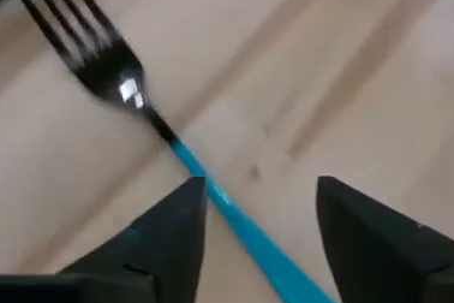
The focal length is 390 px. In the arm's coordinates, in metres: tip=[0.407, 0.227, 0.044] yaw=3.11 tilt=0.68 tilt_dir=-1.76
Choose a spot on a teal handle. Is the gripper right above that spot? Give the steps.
Teal handle: pixel (240, 223)
Where the gripper would land: (242, 212)
Gap right in the image ≈ -0.001 m
Gap up in the image ≈ -0.004 m
Image right, in the arm's axes = (cos(yaw), sin(yaw)) = (cos(3.11), sin(3.11)) = (-1.000, 0.032)
Image up, in the arm's axes = (-sin(yaw), cos(yaw)) = (-0.032, -1.000)
Move = gap right * image right + gap up * image up = -0.001 * (-1.000, 0.032) + (-0.004) * (-0.032, -1.000) = (0.001, 0.004) m
Goal = tip + move = (0.407, 0.227) + (0.001, 0.004) = (0.408, 0.231) m
Distance to move = sqrt(0.001^2 + 0.004^2) = 0.004 m
Lined up (within 0.02 m)? 0.004 < 0.02, so yes
